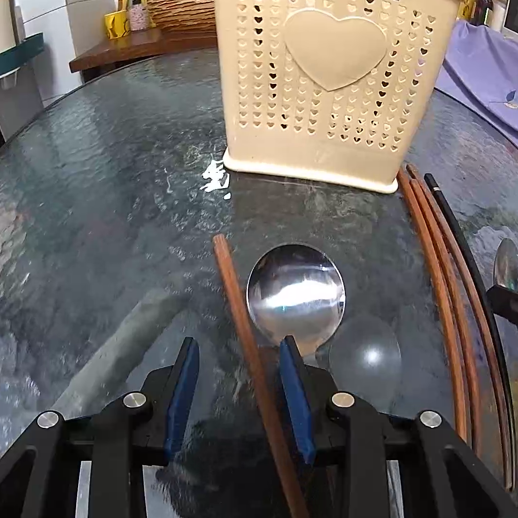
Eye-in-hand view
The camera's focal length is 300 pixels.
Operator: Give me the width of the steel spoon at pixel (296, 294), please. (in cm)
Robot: ~4.6 centimeters
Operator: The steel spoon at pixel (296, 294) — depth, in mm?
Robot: ~124 millimeters
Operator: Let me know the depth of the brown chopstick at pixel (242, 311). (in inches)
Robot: ~5.5 inches
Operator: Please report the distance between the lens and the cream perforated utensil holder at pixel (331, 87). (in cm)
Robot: ~14.2 centimeters
